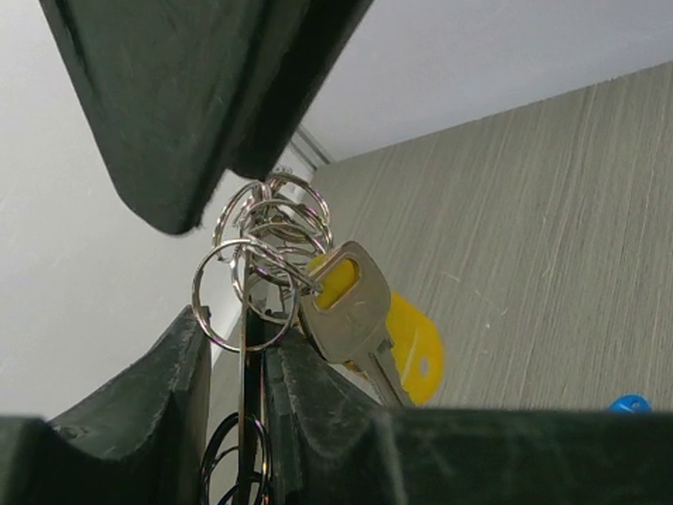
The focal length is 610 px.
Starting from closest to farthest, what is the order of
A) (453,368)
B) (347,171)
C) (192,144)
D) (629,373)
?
(192,144), (629,373), (453,368), (347,171)

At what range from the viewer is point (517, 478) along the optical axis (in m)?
0.03

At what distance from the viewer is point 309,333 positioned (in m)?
0.13

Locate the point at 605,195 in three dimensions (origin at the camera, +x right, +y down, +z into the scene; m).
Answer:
(0.228, -0.049, 0.562)

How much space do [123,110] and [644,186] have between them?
542 millimetres

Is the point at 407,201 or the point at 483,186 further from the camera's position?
the point at 407,201

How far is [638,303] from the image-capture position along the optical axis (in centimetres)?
47.5

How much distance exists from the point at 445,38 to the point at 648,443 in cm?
73.8

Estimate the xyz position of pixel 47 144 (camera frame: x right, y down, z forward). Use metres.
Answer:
(-0.342, -0.128, 0.679)

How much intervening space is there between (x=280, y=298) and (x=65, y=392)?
62.8 centimetres

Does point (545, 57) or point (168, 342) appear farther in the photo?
point (545, 57)

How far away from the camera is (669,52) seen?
629mm

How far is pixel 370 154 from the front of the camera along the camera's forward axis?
870mm

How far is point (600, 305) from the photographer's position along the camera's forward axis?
49.4 centimetres

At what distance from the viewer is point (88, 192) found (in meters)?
0.71

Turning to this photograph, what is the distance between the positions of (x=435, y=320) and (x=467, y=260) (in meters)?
0.07

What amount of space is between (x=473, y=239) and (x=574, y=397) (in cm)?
20.9

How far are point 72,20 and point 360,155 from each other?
2.686 ft

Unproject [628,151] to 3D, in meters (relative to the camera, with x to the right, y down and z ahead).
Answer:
(0.254, -0.089, 0.579)

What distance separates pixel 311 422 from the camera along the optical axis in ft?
0.26

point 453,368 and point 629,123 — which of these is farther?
point 629,123

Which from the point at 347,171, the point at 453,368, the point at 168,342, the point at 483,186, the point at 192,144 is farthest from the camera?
the point at 347,171

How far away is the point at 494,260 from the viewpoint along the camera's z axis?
1.942ft
